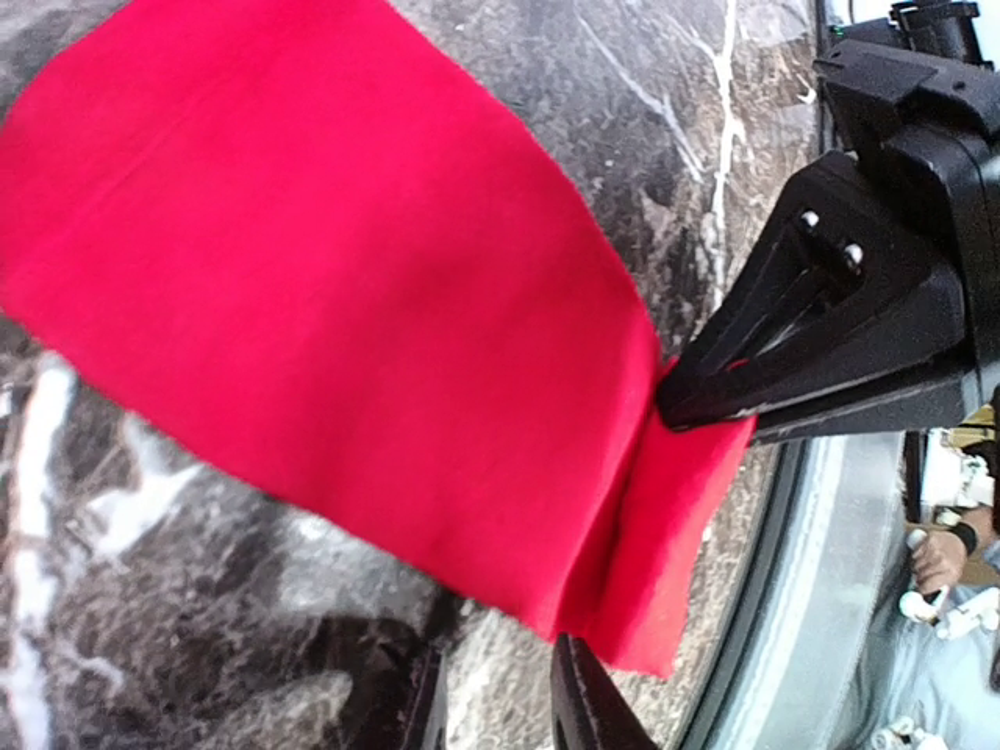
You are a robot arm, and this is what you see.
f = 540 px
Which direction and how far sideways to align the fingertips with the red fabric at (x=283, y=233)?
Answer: left by 33 millimetres
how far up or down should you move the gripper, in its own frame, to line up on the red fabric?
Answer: up by 73 millimetres
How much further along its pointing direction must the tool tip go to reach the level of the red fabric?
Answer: 16 millimetres
